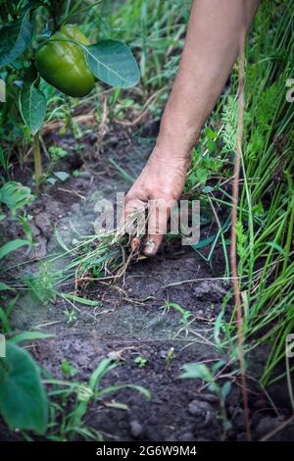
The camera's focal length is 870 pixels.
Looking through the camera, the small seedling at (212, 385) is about 3.4 ft away.
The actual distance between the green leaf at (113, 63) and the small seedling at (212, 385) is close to 1.6 ft.
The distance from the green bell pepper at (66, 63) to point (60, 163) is 0.9 ft.
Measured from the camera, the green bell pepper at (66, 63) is 4.0 ft away.
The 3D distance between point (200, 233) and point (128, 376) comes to 0.9 ft.
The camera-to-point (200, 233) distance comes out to 4.2 ft.
